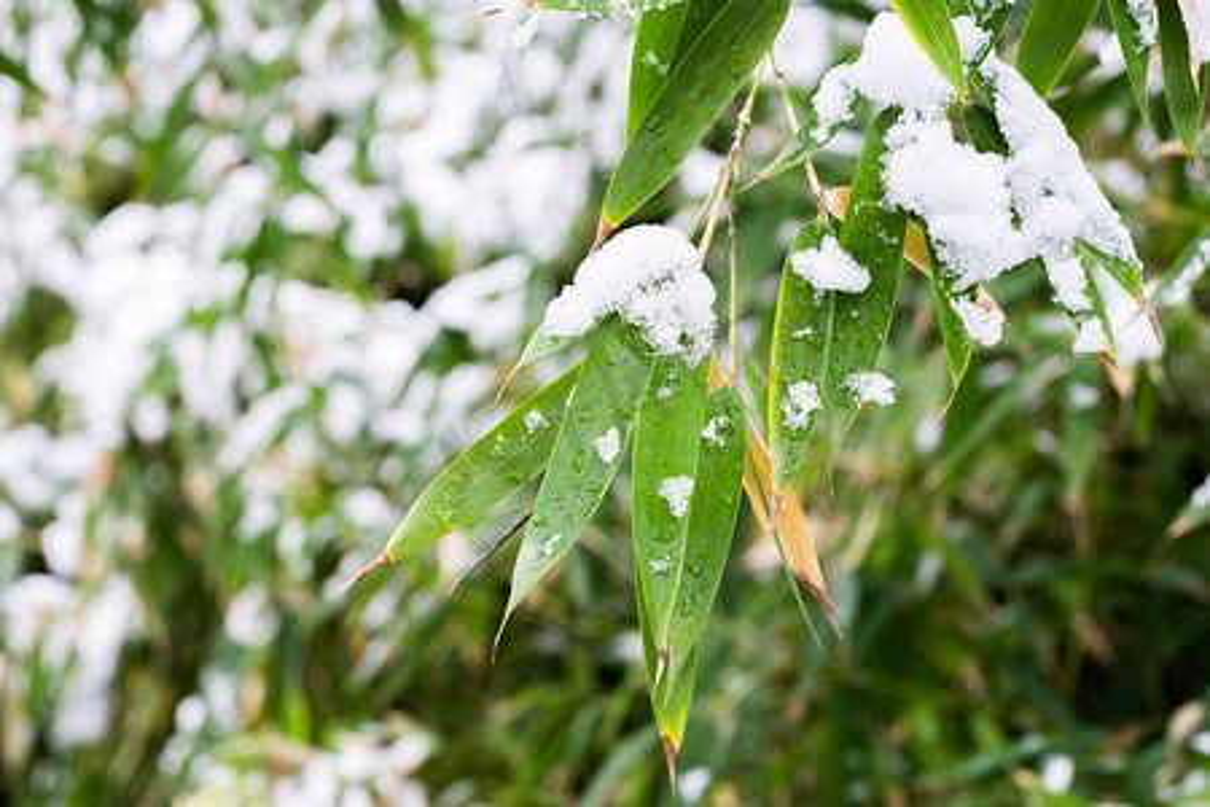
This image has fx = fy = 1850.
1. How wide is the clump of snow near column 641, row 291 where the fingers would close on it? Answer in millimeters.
37 mm.
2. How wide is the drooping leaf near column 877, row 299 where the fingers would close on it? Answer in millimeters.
16 mm.
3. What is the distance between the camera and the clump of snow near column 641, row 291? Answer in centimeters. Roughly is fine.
47 cm.
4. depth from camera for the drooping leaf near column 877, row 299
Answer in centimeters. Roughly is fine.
47 cm.
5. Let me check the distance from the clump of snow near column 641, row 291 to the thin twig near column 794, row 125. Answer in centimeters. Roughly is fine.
6 cm.
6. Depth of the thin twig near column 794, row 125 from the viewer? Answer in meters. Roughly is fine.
0.48 m.
